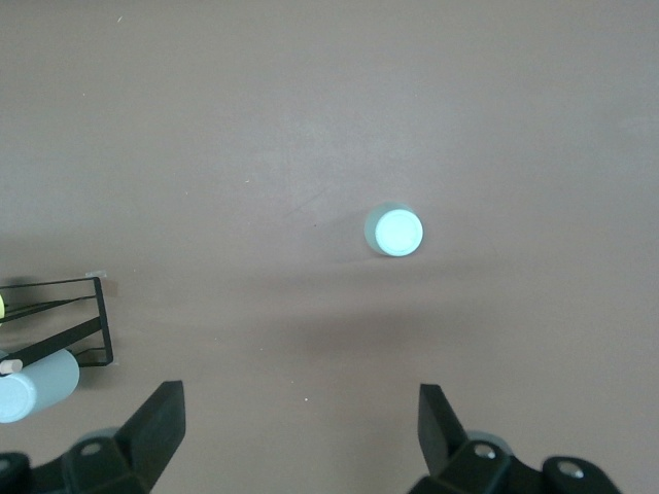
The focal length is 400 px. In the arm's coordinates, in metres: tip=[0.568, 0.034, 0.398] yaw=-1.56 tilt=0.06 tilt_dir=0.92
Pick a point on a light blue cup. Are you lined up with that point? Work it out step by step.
Light blue cup: at (392, 228)
Spot straight below the gripper: (334, 267)
Gap right in the picture ≈ 0.072 m
Gap up in the picture ≈ 0.056 m
Picture right, in the arm's axes = (cos(yaw), sin(yaw)) = (cos(-1.56), sin(-1.56)) = (0.011, -1.000)
Picture up, in the arm's axes = (-sin(yaw), cos(yaw)) = (1.000, 0.011)
Move = gap right * picture right + gap up * picture up = 0.072 * (0.011, -1.000) + 0.056 * (1.000, 0.011) = (0.057, -0.071) m
New position = tip + move = (0.568, 0.034) + (0.057, -0.071) = (0.625, -0.037) m
Distance to move = sqrt(0.057^2 + (-0.071)^2) = 0.091 m
Lined up (within 0.02 m)? 0.091 >= 0.02, so no
